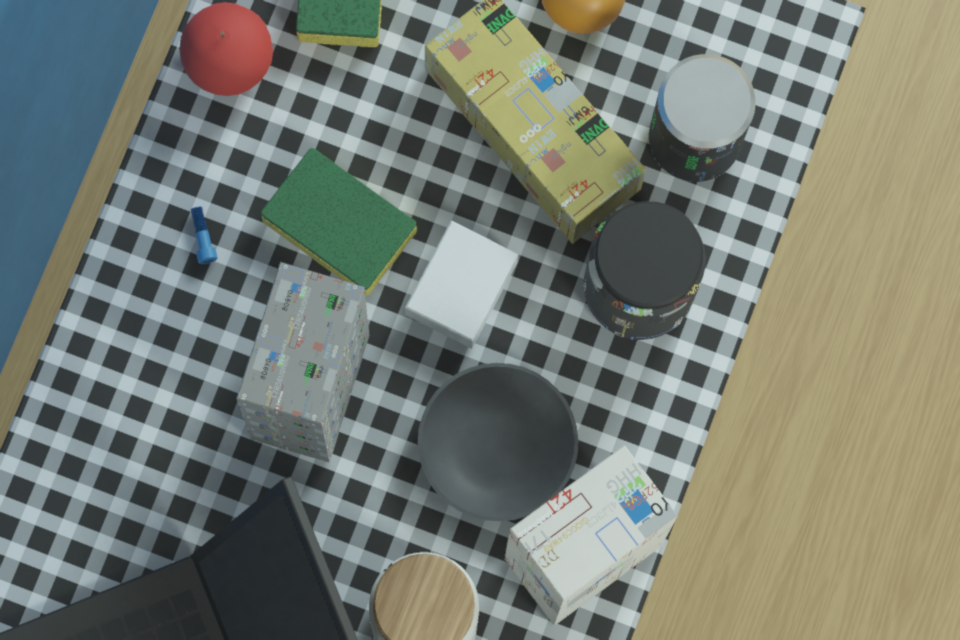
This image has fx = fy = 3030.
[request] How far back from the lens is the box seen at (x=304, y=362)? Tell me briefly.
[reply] It's about 2.18 m away.
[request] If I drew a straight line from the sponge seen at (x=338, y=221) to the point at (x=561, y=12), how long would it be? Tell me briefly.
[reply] Approximately 0.24 m.
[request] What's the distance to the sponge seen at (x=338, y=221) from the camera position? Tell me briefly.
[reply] 2.35 m or so.
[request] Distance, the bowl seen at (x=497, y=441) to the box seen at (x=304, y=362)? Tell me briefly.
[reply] It's about 0.22 m.
